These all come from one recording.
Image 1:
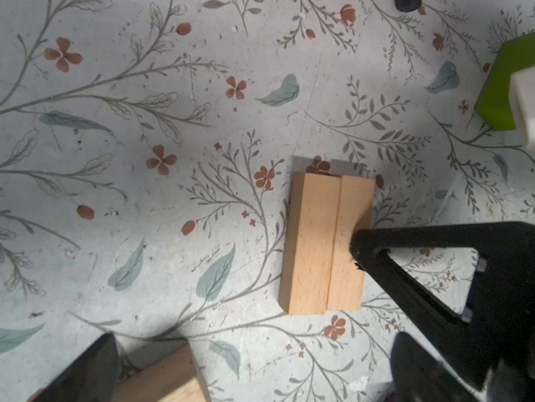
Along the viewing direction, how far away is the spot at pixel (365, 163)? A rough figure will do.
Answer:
The camera is 8 inches from the spot at pixel (365, 163).
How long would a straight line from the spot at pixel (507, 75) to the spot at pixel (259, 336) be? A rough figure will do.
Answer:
The distance is about 10 inches.
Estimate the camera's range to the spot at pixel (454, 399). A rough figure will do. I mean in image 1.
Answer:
The depth is 3 inches.
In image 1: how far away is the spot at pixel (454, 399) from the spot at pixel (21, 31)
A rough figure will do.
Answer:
~8 inches
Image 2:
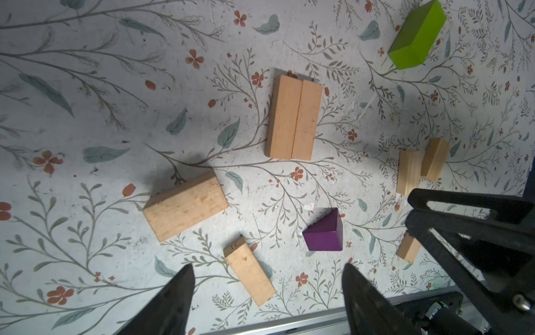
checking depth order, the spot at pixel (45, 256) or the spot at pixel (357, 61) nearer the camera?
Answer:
Should be the spot at pixel (45, 256).
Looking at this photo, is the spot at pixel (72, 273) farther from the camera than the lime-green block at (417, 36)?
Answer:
no
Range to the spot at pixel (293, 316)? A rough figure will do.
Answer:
Roughly 10 inches from the viewpoint.
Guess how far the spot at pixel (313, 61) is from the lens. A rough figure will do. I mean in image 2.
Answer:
Depth: 8 inches.
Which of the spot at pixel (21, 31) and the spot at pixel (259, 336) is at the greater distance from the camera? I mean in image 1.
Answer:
That's the spot at pixel (259, 336).
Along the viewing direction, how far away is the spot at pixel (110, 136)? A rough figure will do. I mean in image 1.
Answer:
Estimated at 6 inches.
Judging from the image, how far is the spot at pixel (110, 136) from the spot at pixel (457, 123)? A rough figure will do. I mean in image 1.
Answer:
The distance is about 9 inches.
